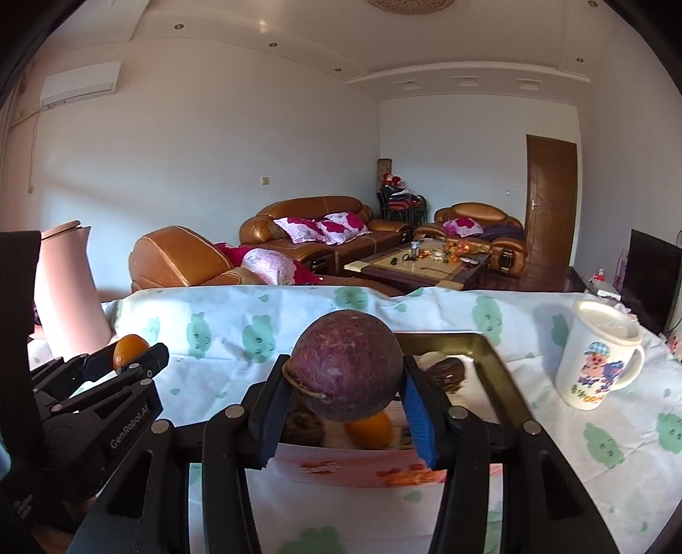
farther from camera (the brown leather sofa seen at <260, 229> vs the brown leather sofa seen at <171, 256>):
The brown leather sofa seen at <260, 229>
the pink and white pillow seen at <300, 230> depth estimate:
238.0 centimeters
